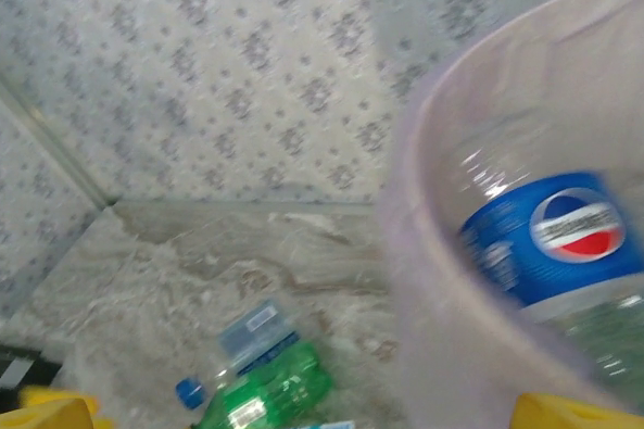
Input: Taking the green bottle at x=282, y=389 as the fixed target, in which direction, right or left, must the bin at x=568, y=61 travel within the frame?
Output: left
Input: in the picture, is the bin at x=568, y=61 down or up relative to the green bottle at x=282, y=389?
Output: up
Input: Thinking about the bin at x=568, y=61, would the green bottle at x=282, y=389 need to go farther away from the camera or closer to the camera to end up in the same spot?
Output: closer
